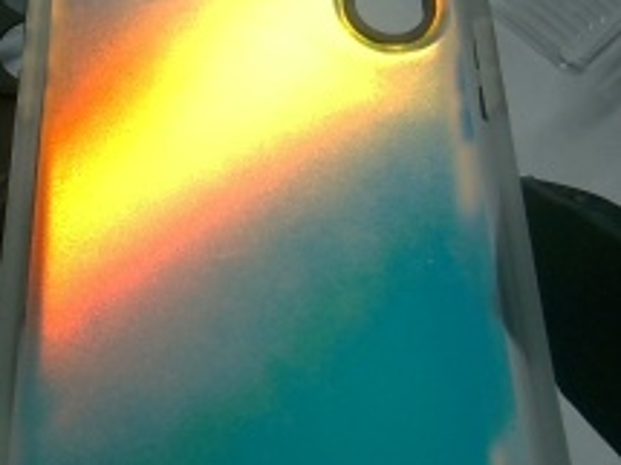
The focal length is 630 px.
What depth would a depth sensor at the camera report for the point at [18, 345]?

~7.2 centimetres

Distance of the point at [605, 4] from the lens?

~31.9 centimetres

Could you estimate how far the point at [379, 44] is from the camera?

~8.9 centimetres

